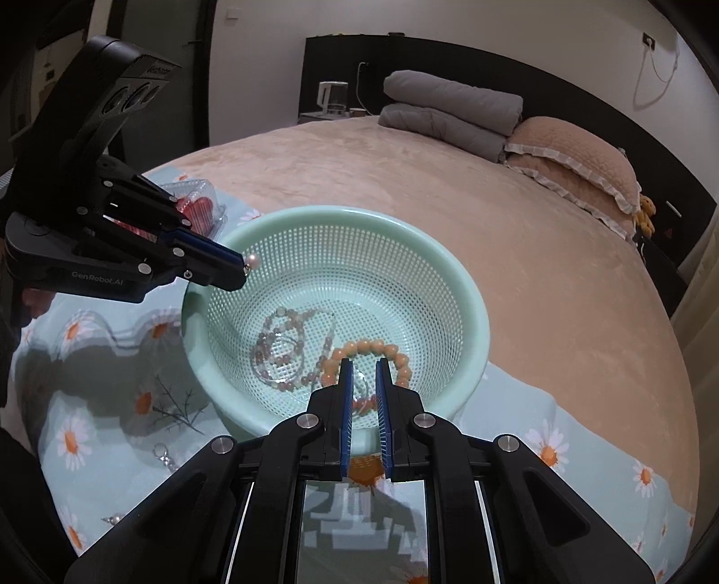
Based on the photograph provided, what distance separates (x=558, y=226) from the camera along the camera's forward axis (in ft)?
1.83

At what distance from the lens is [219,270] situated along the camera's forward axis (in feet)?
0.49

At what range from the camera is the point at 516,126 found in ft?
2.92

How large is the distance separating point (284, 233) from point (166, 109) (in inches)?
68.18

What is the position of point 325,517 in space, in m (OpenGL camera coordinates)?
(-0.023, -0.145, -0.138)

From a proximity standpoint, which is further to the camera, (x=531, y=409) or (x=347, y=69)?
(x=347, y=69)

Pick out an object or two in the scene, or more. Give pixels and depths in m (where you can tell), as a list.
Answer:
- pearl earring [255, 259]
- cloth [562, 431]: 0.184 m
- pale pink-grey bead necklace [279, 354]
- orange bead bracelet [364, 346]
- mint green perforated basket [472, 291]: 0.196 m

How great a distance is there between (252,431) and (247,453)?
0.05 m

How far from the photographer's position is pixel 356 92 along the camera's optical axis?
1499 mm

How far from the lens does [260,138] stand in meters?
0.75

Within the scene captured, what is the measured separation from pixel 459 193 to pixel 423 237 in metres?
0.40

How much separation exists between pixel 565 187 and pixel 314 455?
128.8 centimetres

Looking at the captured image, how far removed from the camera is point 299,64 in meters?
1.57

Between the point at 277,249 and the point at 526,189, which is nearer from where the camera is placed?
the point at 277,249

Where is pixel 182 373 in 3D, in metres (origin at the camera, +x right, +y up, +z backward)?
(-0.149, -0.064, -0.191)

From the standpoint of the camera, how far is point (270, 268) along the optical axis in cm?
24.7

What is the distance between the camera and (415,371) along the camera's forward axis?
22.5 cm

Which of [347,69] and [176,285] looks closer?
[176,285]
